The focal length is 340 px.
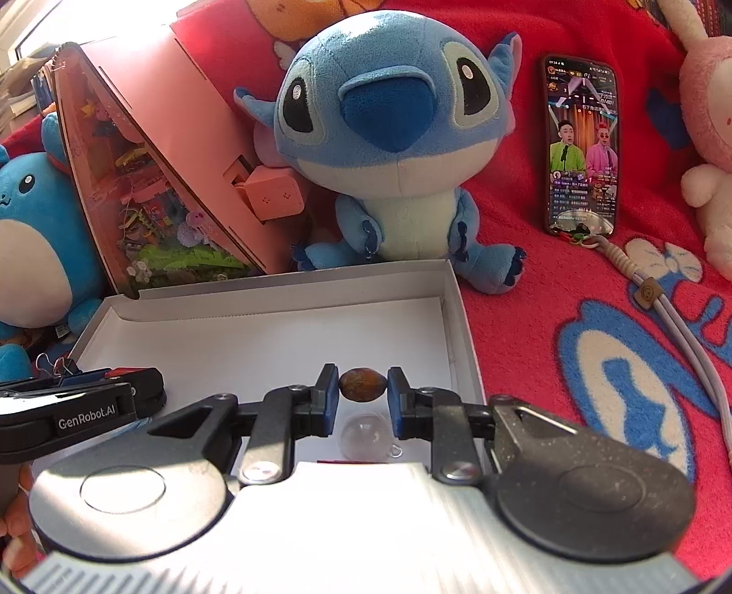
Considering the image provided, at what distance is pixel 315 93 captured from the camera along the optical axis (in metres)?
0.153

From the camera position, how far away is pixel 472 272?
22.3 cm

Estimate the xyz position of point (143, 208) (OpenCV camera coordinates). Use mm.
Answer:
(-170, -64, 220)

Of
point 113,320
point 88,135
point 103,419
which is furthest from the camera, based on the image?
point 113,320

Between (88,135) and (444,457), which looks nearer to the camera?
(444,457)

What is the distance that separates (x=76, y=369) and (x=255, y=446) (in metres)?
0.251

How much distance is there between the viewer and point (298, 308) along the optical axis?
23.7 cm

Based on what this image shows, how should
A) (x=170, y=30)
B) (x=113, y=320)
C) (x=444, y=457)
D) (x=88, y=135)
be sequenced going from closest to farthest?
(x=444, y=457) < (x=88, y=135) < (x=170, y=30) < (x=113, y=320)

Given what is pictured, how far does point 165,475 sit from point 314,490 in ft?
0.094

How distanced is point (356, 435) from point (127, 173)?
240 mm

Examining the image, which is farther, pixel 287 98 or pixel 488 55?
pixel 488 55

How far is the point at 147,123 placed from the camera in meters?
0.159

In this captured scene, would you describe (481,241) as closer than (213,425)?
No

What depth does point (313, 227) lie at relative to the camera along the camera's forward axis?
0.247 m

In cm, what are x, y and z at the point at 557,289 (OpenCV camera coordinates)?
(14.0, -0.1, 21.6)

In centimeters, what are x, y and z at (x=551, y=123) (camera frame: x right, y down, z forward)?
(15.8, -14.0, 22.8)

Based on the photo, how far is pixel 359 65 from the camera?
0.140 meters

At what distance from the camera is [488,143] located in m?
0.176

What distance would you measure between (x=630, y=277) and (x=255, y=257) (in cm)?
28.4

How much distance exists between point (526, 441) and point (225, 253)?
0.734ft

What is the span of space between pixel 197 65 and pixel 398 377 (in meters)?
0.281

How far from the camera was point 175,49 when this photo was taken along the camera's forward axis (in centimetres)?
18.7

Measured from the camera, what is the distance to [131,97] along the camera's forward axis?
14.7cm
